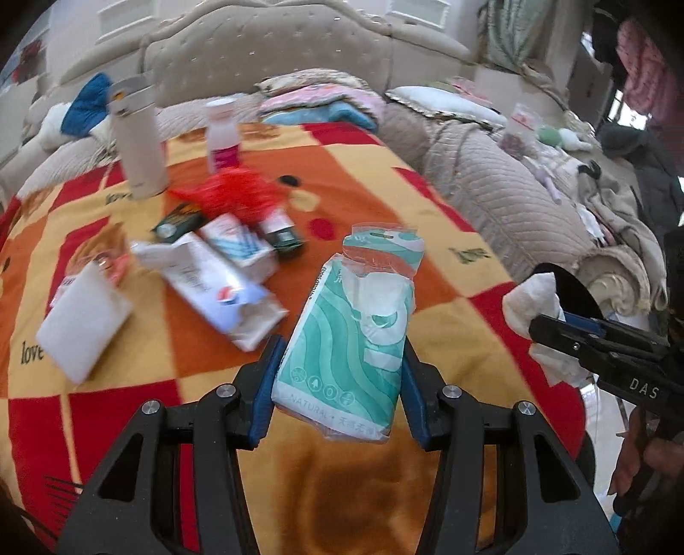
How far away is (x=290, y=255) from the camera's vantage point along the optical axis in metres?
0.231

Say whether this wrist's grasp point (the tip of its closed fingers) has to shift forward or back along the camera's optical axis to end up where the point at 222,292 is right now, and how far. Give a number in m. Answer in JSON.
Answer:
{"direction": "forward", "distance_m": 0.054}

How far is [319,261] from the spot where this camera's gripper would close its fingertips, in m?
0.121

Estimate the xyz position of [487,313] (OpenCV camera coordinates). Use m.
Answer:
(0.142, 0.032, 0.221)

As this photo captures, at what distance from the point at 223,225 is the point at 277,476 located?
0.200 meters

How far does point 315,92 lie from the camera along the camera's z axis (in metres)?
0.806

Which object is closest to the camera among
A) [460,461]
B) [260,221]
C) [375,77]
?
[460,461]

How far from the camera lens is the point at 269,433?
0.467 ft

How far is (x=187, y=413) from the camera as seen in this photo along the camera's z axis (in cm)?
6.8

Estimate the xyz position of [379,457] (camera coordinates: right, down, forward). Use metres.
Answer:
(0.027, 0.114, 0.139)

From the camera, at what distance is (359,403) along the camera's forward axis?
90 mm

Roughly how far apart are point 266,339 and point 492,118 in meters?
1.671

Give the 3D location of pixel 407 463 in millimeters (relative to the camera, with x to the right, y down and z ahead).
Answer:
(45, 120, 136)

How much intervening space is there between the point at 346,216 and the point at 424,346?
0.525ft

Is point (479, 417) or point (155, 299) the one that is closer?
point (479, 417)

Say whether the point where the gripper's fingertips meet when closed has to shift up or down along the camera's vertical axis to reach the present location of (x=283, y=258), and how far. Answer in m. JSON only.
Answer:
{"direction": "up", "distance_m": 0.053}

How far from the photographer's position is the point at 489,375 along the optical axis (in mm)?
177

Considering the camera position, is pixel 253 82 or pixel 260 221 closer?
pixel 260 221

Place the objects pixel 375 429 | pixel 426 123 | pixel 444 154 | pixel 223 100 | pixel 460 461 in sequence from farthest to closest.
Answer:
pixel 426 123 → pixel 444 154 → pixel 223 100 → pixel 375 429 → pixel 460 461

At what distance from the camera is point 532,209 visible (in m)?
0.673

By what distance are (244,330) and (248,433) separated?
11.7 cm

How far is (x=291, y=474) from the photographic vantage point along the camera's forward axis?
12.7cm

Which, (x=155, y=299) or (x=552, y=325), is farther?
(x=155, y=299)

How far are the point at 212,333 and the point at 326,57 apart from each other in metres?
1.531

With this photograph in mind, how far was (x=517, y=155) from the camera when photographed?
91.0 centimetres

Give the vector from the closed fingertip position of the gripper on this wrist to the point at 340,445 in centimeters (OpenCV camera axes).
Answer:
(0.2, 7.1, 1.2)

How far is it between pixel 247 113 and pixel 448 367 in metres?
1.042
